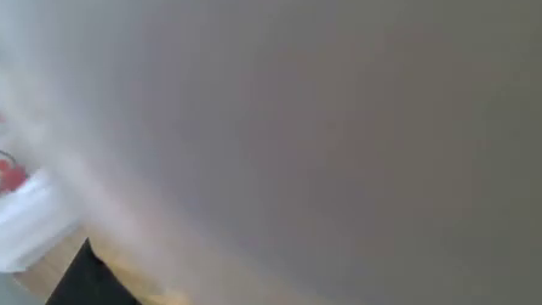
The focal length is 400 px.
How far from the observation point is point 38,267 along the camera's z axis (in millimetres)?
442

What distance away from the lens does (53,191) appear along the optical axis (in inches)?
16.21

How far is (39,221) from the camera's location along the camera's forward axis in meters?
0.421

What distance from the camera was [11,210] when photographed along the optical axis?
396 millimetres

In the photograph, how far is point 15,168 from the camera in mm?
519

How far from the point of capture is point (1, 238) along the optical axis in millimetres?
398

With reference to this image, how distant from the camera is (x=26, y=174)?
51.7cm
